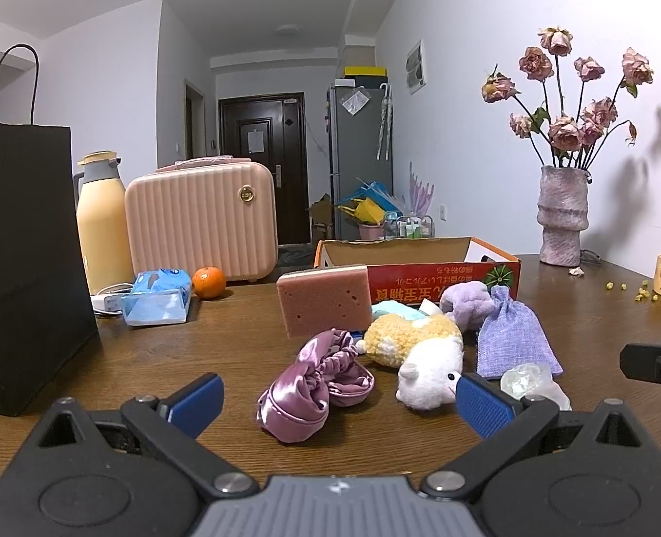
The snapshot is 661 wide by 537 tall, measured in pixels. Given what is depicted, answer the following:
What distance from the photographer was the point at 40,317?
13.71 inches

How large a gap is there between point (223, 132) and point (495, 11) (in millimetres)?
4182

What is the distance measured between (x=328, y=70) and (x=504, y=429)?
523.9cm

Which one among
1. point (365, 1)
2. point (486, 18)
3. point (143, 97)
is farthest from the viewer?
point (365, 1)

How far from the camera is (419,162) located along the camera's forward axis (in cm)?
249.9

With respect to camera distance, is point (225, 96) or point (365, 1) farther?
point (225, 96)

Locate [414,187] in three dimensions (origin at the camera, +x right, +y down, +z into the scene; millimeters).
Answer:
(623, -610, 2649)

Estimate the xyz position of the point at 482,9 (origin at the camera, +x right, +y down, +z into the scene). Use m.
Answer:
(0.689, -1.217, 1.267)

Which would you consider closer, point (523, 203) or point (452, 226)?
point (523, 203)

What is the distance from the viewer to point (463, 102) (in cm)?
168.3

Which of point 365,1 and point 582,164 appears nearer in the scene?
point 582,164

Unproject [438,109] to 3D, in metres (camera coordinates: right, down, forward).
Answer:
(0.653, -0.985, 2.024)

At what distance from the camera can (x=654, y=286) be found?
1.775ft

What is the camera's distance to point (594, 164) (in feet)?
2.687

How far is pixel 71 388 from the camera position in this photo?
0.335m

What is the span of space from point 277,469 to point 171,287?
1.232ft

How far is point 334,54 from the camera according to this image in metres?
4.240

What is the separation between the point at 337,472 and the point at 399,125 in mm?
3015

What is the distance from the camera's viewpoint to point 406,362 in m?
0.312

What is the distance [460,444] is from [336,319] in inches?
7.76

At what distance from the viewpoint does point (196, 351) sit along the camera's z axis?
43.9 centimetres

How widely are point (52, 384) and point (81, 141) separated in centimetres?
302.4

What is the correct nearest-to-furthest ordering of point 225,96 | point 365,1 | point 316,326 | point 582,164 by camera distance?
1. point 316,326
2. point 582,164
3. point 365,1
4. point 225,96
